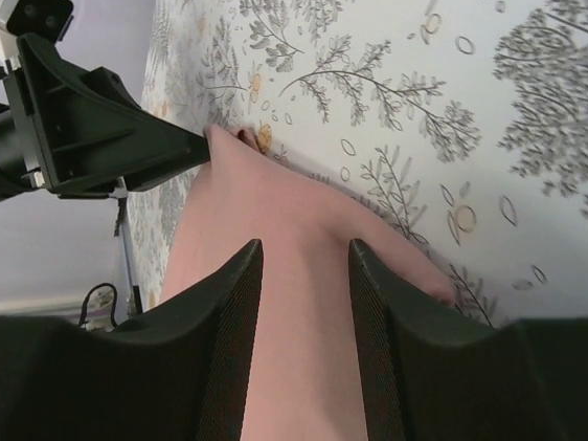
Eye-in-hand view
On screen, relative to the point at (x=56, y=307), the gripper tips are higher.
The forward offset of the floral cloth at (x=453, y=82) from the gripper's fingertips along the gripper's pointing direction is 0.03 m.
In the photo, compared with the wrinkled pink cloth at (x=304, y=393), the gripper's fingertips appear higher.
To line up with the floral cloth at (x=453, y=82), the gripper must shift right.
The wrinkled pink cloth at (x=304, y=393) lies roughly 0.06 m from the fingertips.
